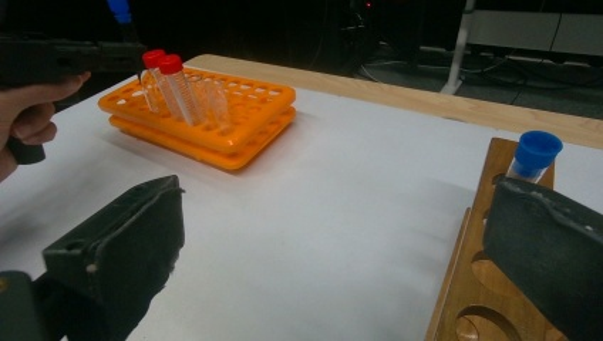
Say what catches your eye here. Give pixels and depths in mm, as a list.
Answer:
- blue-capped tube (535, 151): 138 mm
- wooden rack (489, 284): 138 mm

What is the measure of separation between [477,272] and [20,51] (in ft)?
1.08

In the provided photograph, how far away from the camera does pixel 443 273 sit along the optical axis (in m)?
0.23

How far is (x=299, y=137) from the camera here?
37.5 centimetres

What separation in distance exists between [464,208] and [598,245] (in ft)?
0.75

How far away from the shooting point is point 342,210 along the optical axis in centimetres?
28.1

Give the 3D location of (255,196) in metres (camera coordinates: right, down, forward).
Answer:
(-0.045, 0.027, 0.306)

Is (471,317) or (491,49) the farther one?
(491,49)

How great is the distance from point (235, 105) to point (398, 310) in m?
0.27

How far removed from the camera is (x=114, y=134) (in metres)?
0.43

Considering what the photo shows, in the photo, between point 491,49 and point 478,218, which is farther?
point 491,49

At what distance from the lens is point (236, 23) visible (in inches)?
62.96

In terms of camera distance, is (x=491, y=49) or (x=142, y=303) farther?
(x=491, y=49)

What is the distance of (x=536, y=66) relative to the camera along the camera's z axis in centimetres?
171.6

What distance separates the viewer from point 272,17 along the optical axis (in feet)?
4.98

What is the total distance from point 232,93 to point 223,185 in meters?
0.12

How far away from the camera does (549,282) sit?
6.8 centimetres

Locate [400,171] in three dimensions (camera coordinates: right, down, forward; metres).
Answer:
(0.100, 0.001, 0.312)
